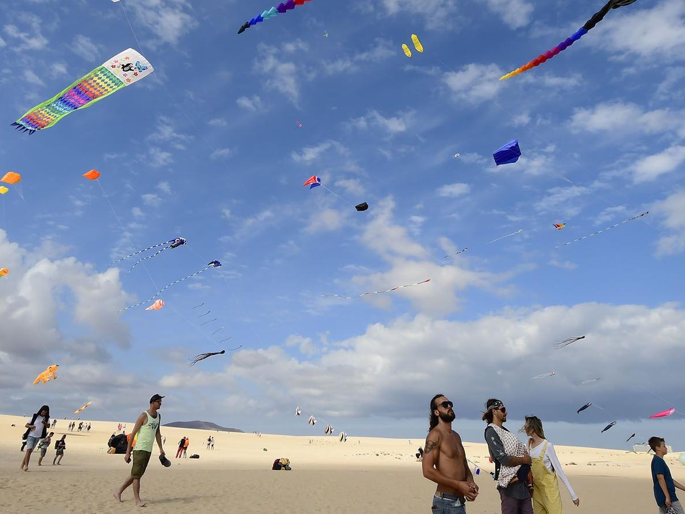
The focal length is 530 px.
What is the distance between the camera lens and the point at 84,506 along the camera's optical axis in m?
12.3

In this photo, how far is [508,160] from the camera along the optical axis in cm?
1634

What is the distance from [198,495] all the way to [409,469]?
20.1 meters

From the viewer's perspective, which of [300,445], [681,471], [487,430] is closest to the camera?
[487,430]

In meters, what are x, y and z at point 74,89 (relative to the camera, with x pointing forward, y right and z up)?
(14.87, -7.11, 4.59)

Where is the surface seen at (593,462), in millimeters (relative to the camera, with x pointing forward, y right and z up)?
(48252, 23822, -19083)

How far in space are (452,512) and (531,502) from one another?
2473mm

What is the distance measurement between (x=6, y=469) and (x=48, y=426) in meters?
2.11

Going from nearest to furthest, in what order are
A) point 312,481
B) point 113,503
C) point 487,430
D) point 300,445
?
point 487,430 < point 113,503 < point 312,481 < point 300,445

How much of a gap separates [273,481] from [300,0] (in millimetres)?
16738

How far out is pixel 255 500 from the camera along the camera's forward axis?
48.4 feet

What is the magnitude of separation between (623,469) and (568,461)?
12059mm

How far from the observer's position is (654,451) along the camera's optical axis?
7795 mm

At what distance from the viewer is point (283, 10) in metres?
10.7

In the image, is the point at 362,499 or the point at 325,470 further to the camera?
the point at 325,470

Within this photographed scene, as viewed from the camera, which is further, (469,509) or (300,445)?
(300,445)

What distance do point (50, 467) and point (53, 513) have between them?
13.1 metres

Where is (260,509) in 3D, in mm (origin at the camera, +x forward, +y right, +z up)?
(13318, -1841, -6004)

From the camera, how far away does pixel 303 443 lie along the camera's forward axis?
69826mm

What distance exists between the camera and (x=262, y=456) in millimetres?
43465

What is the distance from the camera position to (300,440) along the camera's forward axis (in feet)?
250

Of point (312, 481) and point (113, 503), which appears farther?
point (312, 481)

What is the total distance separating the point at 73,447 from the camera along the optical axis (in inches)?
1643
